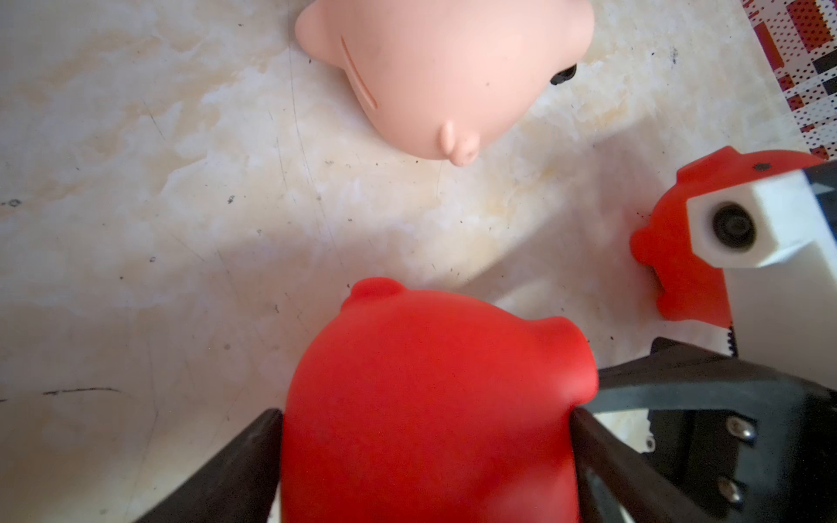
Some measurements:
Euclidean distance to the red piggy bank located at [437, 389] from fingertips - 2.7 centimetres
the pale pink piggy bank located at [449, 66] depth along approach from the jaw tips - 6.5 centimetres
TCP lateral offset to the pale pink piggy bank located at [449, 66] - right 1.0 centimetres
vertical error from the tool axis to the pale pink piggy bank located at [449, 66], wrist view - up 9.8 centimetres
